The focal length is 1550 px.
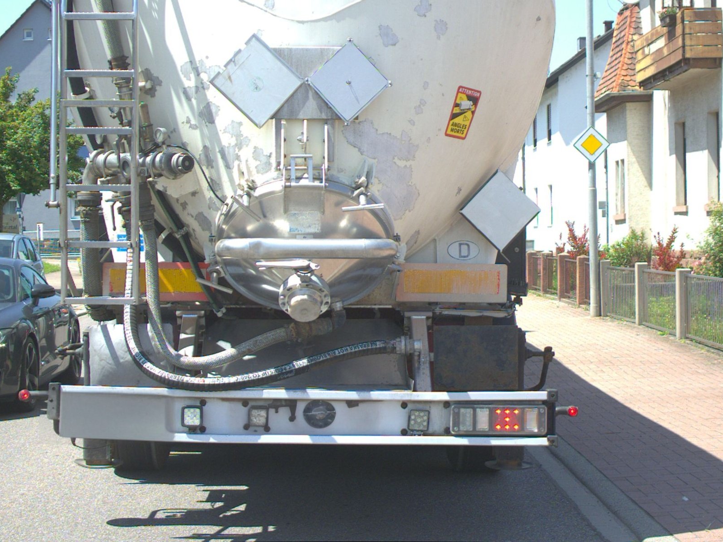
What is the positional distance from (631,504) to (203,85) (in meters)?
3.52

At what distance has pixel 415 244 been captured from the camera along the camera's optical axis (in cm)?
741

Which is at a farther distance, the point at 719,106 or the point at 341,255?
the point at 719,106

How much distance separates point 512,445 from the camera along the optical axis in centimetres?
695

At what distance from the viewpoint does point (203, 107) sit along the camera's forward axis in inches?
280

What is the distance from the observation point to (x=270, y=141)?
7.02 metres

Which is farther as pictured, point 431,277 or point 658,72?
point 658,72

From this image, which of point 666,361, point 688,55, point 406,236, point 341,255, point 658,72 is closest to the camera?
point 341,255

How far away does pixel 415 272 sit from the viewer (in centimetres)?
757

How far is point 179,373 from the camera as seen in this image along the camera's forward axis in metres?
7.25

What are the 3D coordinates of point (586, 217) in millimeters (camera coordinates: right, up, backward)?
(7168, 1699, -49367)

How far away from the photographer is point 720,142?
29.3 meters

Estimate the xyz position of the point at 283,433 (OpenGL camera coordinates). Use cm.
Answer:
(-36, -74, -704)

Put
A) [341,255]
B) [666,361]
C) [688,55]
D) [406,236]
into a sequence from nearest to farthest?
1. [341,255]
2. [406,236]
3. [666,361]
4. [688,55]

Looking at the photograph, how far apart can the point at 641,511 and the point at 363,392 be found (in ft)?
6.48

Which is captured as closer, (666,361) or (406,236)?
(406,236)

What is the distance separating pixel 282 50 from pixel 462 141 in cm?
96

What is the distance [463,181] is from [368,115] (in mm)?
730

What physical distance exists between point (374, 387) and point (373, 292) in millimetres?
458

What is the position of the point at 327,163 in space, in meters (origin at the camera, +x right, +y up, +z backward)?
(-0.15, 0.48, -6.97)

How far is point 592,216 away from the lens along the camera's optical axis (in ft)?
162

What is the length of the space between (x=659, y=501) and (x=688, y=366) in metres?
7.65

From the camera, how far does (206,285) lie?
757 centimetres
